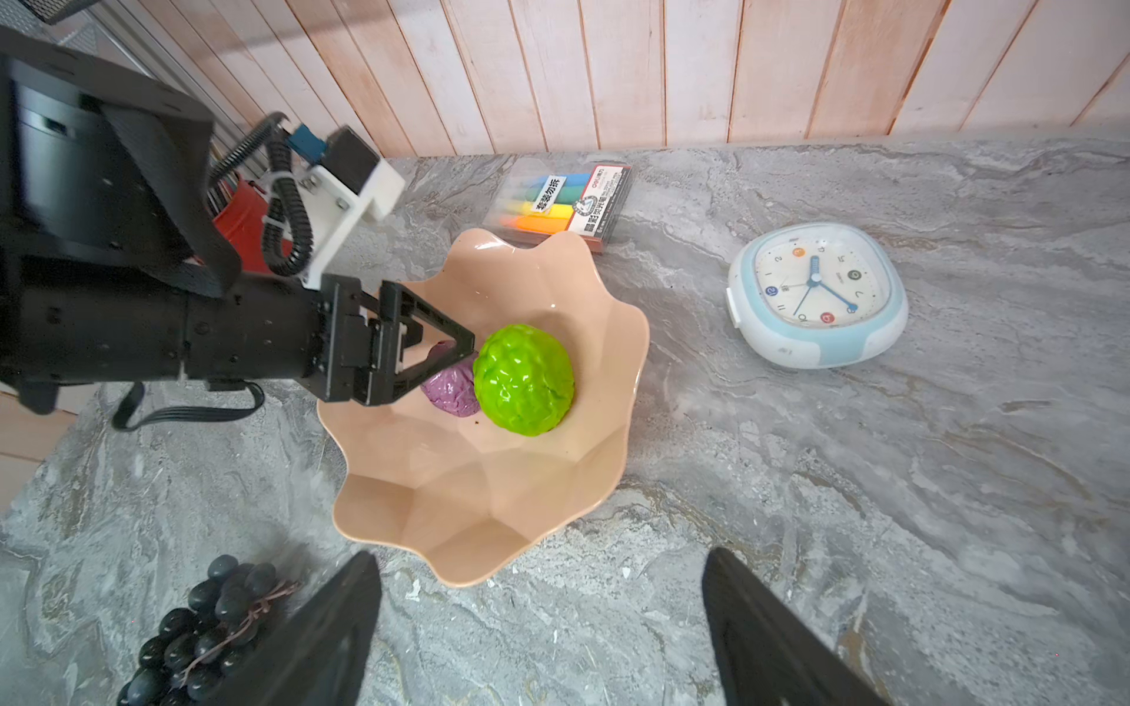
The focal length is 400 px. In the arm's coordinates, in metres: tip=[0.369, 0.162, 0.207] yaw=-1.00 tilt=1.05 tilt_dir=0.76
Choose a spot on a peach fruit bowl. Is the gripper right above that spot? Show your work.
Peach fruit bowl: pixel (457, 489)
Spot straight below the gripper: (627, 591)
Gap right in the picture ≈ -0.116 m
Gap up in the picture ≈ 0.064 m
Picture right, in the arm's axes = (cos(yaw), sin(yaw)) = (cos(-1.00), sin(-1.00)) = (0.540, -0.841)
Picture up, in the arm's axes = (-sin(yaw), cos(yaw)) = (0.841, 0.540)
Move = gap right × picture right + gap up × picture up = -0.116 × (0.540, -0.841) + 0.064 × (0.841, 0.540) = (-0.009, 0.132) m
Target = tip + move = (0.369, 0.162) + (-0.009, 0.132) = (0.360, 0.294) m
Distance to move = √((-0.009)² + 0.132²) = 0.132 m
Lined up (within 0.02 m)? 0.132 ≥ 0.02, so no
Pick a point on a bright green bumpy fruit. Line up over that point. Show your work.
Bright green bumpy fruit: pixel (524, 369)
Spot straight below the gripper: (627, 591)
Gap right in the picture ≈ -0.046 m
Gap up in the picture ≈ 0.120 m
Picture right, in the arm's axes = (cos(yaw), sin(yaw)) = (cos(-1.00), sin(-1.00)) = (0.540, -0.841)
Picture up, in the arm's axes = (-sin(yaw), cos(yaw)) = (0.841, 0.540)
Move = gap right × picture right + gap up × picture up = -0.046 × (0.540, -0.841) + 0.120 × (0.841, 0.540) = (0.076, 0.103) m
Target = tip + move = (0.369, 0.162) + (0.076, 0.103) = (0.445, 0.265) m
Distance to move = √(0.076² + 0.103²) = 0.128 m
Lined up already (within 0.02 m)? 0.128 ≥ 0.02, so no
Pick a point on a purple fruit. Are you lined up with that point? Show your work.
Purple fruit: pixel (449, 388)
Spot straight below the gripper: (627, 591)
Gap right in the picture ≈ -0.113 m
Gap up in the picture ≈ 0.126 m
Picture right, in the arm's axes = (cos(yaw), sin(yaw)) = (cos(-1.00), sin(-1.00)) = (0.540, -0.841)
Picture up, in the arm's axes = (-sin(yaw), cos(yaw)) = (0.841, 0.540)
Move = gap right × picture right + gap up × picture up = -0.113 × (0.540, -0.841) + 0.126 × (0.841, 0.540) = (0.045, 0.163) m
Target = tip + move = (0.369, 0.162) + (0.045, 0.163) = (0.414, 0.325) m
Distance to move = √(0.045² + 0.163²) = 0.169 m
Lined up (within 0.02 m)? 0.169 ≥ 0.02, so no
